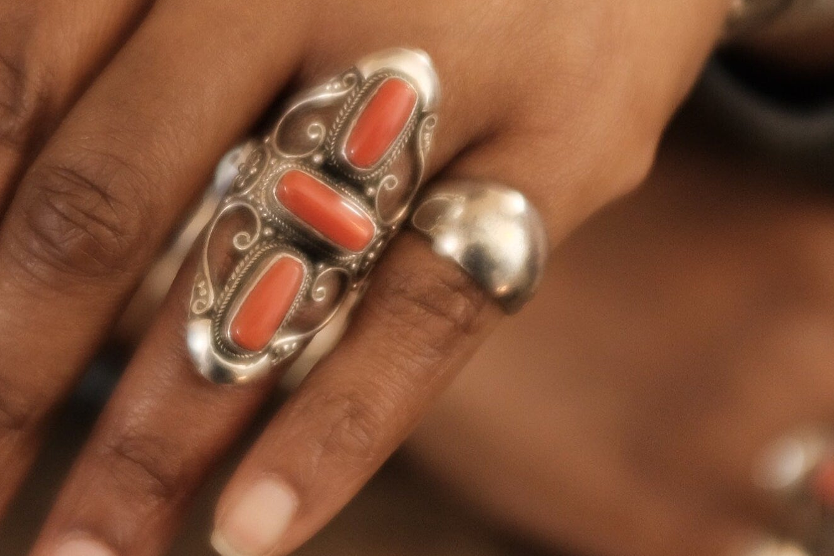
Give me the depth of the sterling silver ring at (310, 215).
a: 24.5 centimeters
b: 14.3 centimeters
c: 41.8 centimeters
d: 8.4 centimeters
Answer: a: 24.5 centimeters
What's the range from the camera to the plain silver band ring at (486, 235)?
a: 24.5 centimeters
b: 53.3 centimeters
c: 116.1 centimeters
Answer: a: 24.5 centimeters
Depth to the point at (642, 92), please.
a: 43.1 centimeters
b: 26.0 centimeters
Answer: b: 26.0 centimeters
Tell me how far into the scene the point at (542, 460) sits, measured from the camera.
a: 65.1 centimeters
b: 35.2 centimeters
Answer: b: 35.2 centimeters
Please tell me the depth of the point at (369, 3) as seen from the camera.
a: 2.4 centimeters
b: 5.2 centimeters
c: 11.4 centimeters
d: 24.9 centimeters
Answer: d: 24.9 centimeters
how far the sterling silver ring at (310, 215) from the plain silver band ring at (486, 235)
Answer: 2.4 centimeters.
